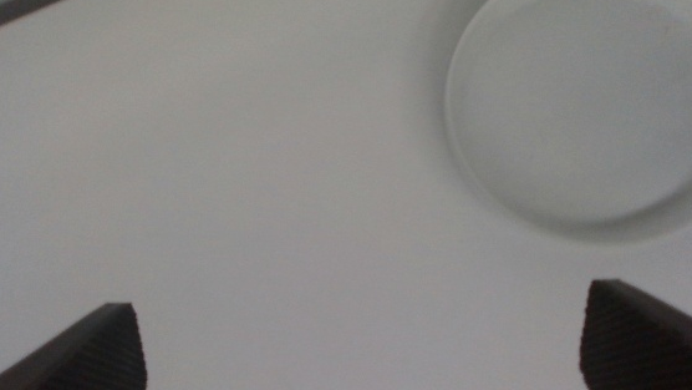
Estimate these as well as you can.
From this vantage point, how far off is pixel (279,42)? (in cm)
38.8 centimetres
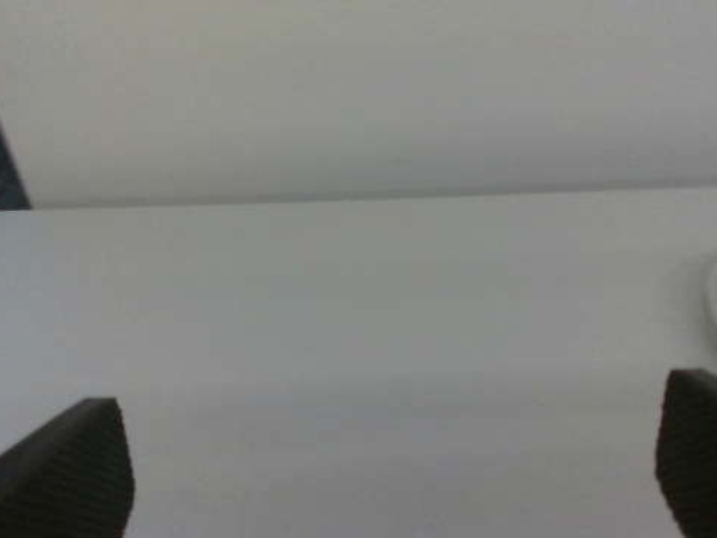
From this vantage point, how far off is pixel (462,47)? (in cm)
55.2 centimetres
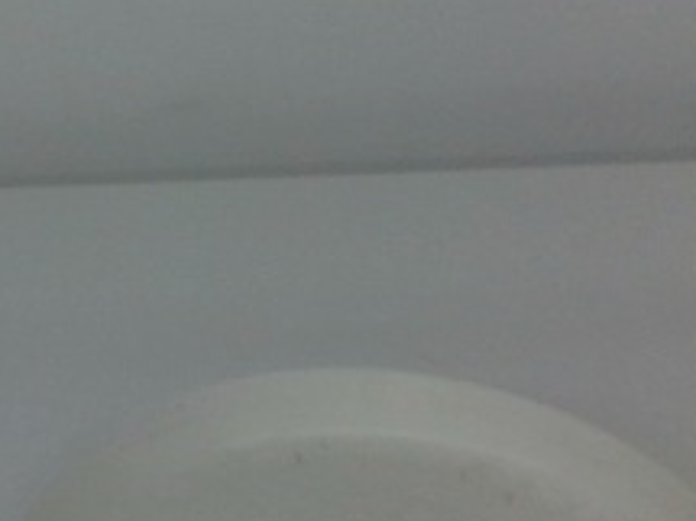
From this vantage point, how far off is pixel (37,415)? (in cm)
43.1 centimetres
